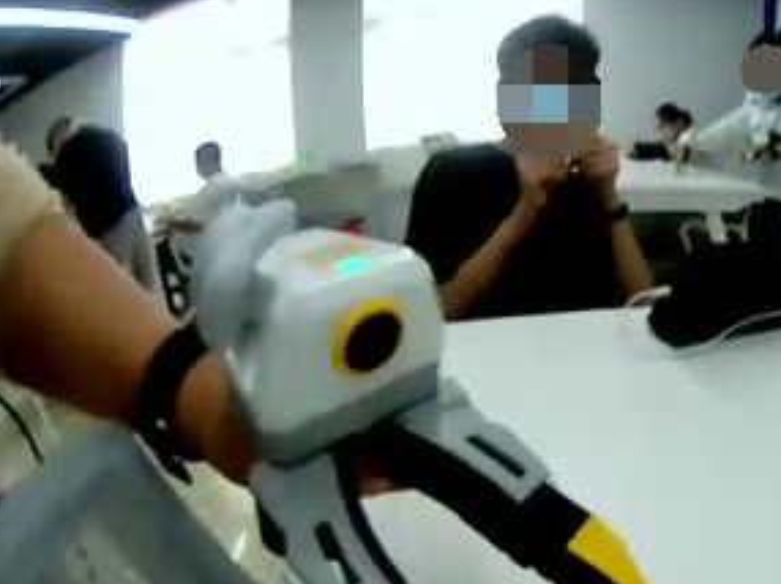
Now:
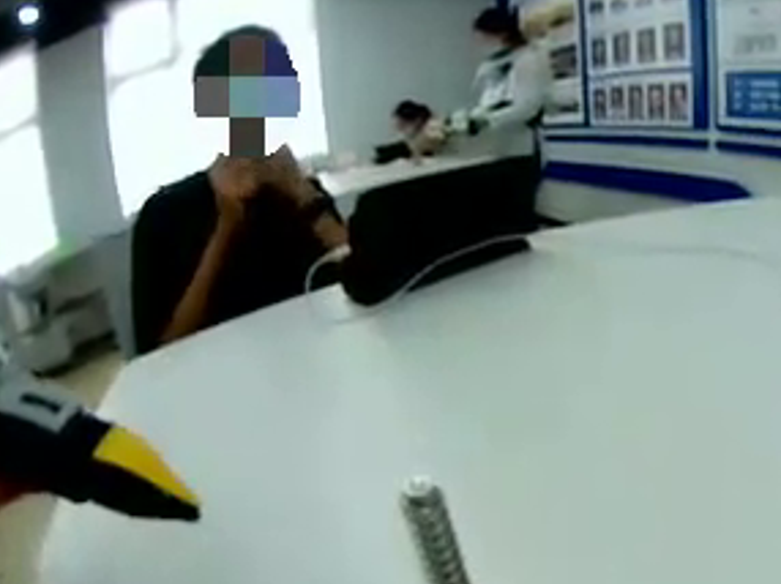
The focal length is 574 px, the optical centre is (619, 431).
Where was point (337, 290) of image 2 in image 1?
[640, 316]
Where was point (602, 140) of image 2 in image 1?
out of view
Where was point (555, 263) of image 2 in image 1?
out of view
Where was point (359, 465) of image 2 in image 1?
[694, 525]
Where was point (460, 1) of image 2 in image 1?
[725, 11]
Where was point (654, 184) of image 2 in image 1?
out of view
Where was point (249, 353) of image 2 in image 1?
[554, 362]
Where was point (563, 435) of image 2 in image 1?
out of view
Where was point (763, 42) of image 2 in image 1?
out of view
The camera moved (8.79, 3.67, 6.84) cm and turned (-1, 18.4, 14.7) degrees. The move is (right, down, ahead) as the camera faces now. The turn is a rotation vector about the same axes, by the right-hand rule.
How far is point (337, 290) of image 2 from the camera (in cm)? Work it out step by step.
In image 1: (640, 316)
Lens distortion: too large to triangulate
Depth ≈ 59.3 cm
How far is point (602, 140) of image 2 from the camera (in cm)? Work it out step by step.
In image 1: out of view, so can't triangulate
Depth ≈ 333.6 cm
